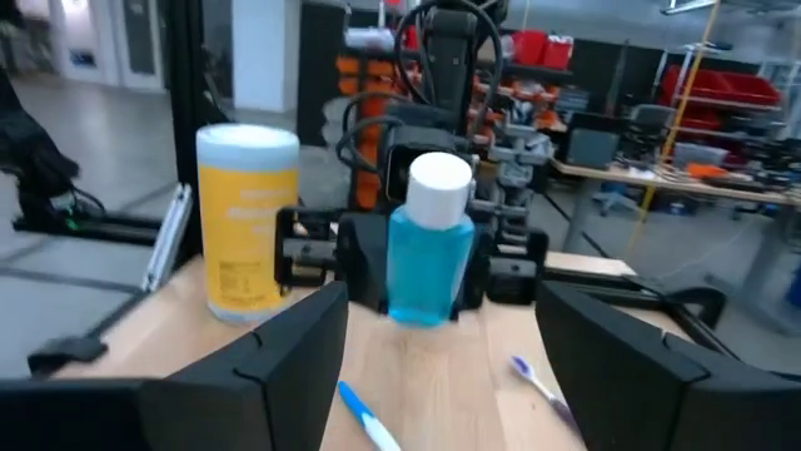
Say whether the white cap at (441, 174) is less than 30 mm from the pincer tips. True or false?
false
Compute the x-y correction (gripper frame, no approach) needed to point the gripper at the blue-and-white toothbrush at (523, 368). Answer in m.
right 0.123 m / down 0.249 m
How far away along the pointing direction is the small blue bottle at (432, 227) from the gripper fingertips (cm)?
~5.0 cm
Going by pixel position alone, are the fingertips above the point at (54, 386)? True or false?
true
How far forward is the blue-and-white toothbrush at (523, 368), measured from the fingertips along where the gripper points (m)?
~0.269 m
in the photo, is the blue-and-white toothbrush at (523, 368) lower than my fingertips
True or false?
true
